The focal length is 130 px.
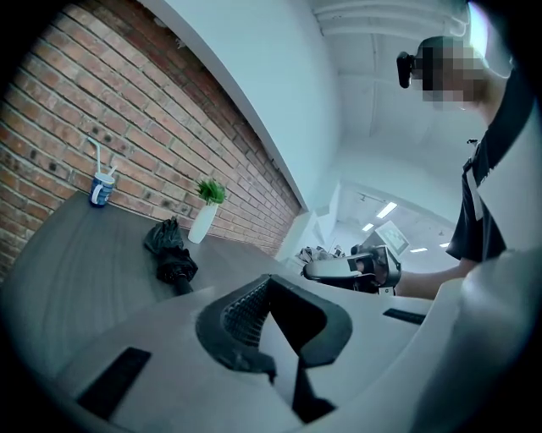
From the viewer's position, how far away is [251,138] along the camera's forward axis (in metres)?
0.726

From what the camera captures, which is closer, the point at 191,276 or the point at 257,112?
the point at 191,276

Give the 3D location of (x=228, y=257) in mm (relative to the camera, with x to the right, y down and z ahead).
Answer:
(-209, 215, 588)

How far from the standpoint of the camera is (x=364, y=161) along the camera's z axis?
5.544 ft

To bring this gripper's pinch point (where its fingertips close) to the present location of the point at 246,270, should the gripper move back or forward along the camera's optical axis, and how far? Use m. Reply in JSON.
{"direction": "forward", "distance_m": 0.448}

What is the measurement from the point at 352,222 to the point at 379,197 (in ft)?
13.944

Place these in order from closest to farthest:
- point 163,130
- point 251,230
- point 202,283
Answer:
point 202,283, point 163,130, point 251,230

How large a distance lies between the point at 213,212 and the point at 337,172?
1.924 m

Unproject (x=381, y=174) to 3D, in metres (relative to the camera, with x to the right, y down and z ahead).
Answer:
(1.646, -0.584, 1.515)

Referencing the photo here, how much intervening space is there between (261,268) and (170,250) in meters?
0.517

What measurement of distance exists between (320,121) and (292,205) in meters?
1.005

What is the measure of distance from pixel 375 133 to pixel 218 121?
105.66 inches

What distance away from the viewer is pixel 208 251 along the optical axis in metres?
0.522

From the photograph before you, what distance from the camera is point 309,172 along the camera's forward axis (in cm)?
131.3

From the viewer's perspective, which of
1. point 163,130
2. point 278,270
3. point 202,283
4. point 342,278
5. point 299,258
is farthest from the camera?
point 299,258

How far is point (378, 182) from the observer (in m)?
1.511

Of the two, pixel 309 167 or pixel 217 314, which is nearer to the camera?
pixel 217 314

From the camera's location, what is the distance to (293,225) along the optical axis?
181.7 cm

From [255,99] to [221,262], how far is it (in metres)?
0.763

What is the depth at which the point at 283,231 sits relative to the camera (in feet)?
5.392

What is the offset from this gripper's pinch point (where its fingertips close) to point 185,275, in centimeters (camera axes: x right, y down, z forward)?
(-20.5, 9.0, 13.7)

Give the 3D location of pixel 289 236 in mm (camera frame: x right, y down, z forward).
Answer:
(256, 324, 1787)

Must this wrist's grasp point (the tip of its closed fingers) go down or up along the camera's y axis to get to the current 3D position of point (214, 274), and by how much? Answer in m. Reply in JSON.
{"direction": "down", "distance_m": 0.153}

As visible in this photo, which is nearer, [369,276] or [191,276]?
[369,276]

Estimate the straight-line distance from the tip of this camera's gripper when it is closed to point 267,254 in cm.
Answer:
99.6

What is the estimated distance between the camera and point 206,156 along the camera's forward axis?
0.559 meters

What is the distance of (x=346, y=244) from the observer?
17.070 feet
